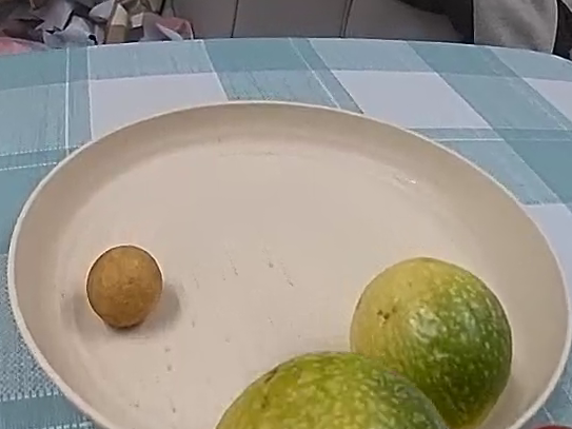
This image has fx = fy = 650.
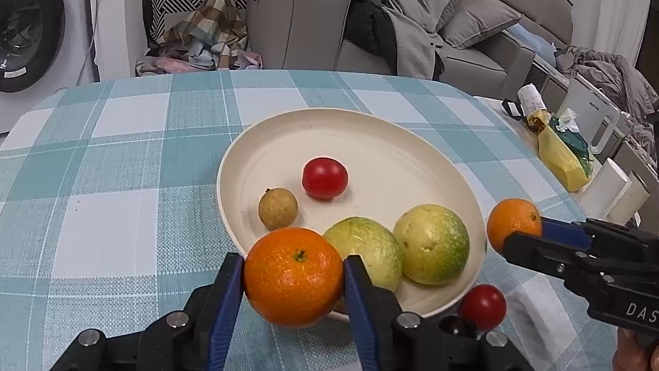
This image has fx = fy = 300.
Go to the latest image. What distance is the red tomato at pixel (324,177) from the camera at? 23.3 centimetres
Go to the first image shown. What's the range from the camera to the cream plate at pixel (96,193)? 27.9 centimetres
